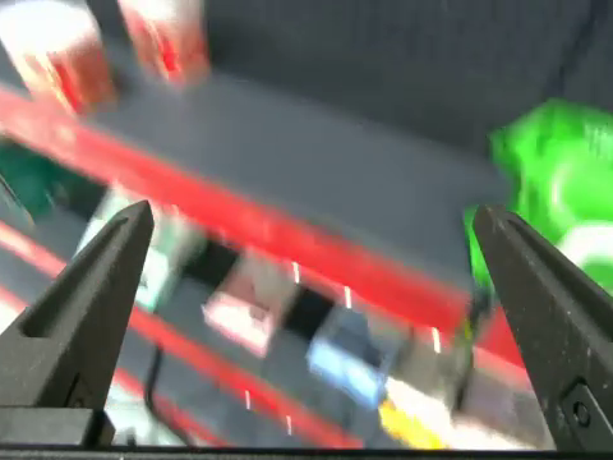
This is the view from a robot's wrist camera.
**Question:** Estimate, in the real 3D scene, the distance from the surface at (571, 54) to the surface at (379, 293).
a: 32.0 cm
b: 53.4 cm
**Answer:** a

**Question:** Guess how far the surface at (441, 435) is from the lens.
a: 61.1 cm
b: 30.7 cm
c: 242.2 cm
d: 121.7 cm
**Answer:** a

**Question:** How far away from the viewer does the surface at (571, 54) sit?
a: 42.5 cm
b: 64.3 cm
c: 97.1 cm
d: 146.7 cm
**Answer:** a

